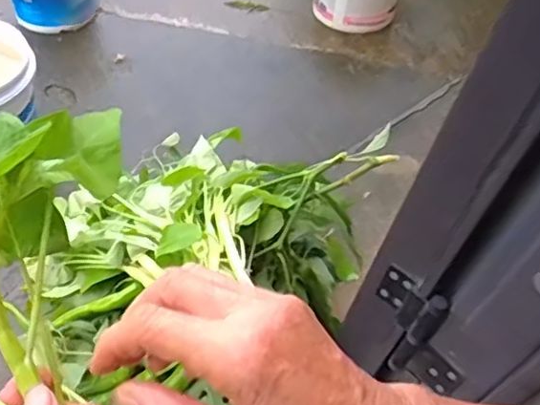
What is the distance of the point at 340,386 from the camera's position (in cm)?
26.1

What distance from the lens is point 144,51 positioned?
154.1 centimetres

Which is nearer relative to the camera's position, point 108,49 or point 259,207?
point 259,207

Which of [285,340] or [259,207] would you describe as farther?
[259,207]

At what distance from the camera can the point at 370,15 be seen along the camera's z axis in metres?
1.624

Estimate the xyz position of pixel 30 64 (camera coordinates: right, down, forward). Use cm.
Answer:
(-43.7, -25.1, 106.2)

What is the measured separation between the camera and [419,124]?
1311 millimetres

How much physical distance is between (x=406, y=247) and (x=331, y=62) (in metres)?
1.069

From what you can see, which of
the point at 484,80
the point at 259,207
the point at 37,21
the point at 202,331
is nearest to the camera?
the point at 202,331

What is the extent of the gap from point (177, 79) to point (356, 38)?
0.485 m

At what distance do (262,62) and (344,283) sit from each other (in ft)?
2.494

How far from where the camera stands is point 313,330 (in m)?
0.269

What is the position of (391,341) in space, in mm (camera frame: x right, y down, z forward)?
(137, 161, 748)

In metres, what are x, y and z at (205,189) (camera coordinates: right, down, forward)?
(-0.084, -0.017, 0.787)

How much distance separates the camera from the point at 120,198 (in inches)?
29.02

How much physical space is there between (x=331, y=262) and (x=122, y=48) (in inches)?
33.63

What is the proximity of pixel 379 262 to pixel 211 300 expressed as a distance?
0.435m

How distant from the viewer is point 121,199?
0.737 metres

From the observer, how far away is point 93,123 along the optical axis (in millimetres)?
399

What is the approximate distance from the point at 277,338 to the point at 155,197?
2.094ft

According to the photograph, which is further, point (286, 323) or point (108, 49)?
point (108, 49)

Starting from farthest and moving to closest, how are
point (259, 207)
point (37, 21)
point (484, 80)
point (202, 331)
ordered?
1. point (37, 21)
2. point (259, 207)
3. point (484, 80)
4. point (202, 331)

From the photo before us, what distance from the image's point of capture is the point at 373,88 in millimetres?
1612
